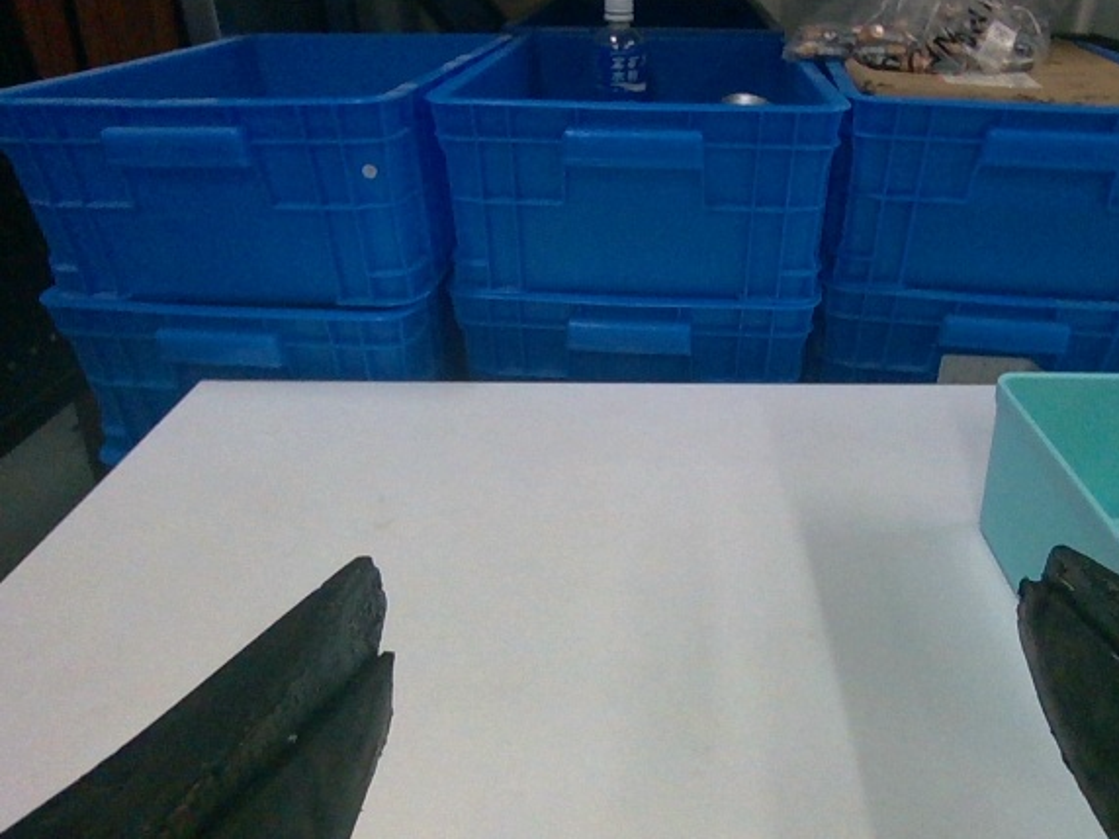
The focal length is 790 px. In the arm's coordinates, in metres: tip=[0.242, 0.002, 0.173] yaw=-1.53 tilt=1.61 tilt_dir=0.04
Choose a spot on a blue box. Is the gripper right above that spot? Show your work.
Blue box: at (1057, 468)
Where the gripper would land: below the image
Gap right in the image ≈ 0.188 m
Gap up in the image ≈ 0.233 m
Image right, in the arm's axes = (cos(yaw), sin(yaw)) = (cos(-1.53), sin(-1.53)) = (0.041, -0.999)
Image up, in the arm's axes = (-sin(yaw), cos(yaw)) = (0.999, 0.041)
Move = gap right · image right + gap up · image up = 0.188 · (0.041, -0.999) + 0.233 · (0.999, 0.041) = (0.240, -0.178) m
New position = tip + move = (0.242, 0.002) + (0.240, -0.178) = (0.482, -0.176) m
Length of the move = √(0.240² + (-0.178)²) = 0.299 m
Lined up (within 0.02 m)? 0.299 ≥ 0.02, so no
